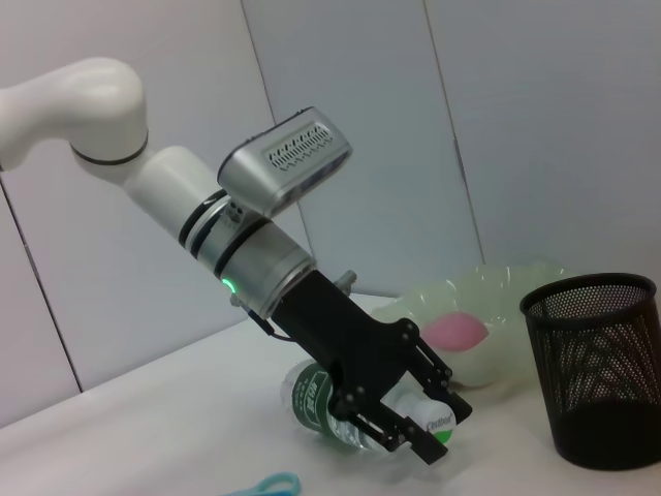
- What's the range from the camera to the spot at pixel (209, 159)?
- 95.2 centimetres, roughly.
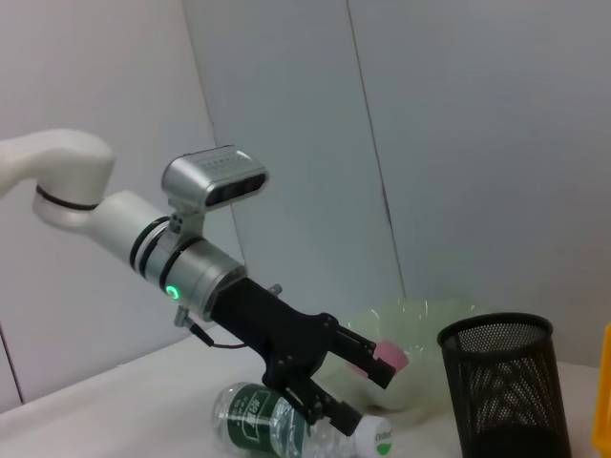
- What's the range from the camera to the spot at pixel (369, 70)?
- 69.7 centimetres, roughly.
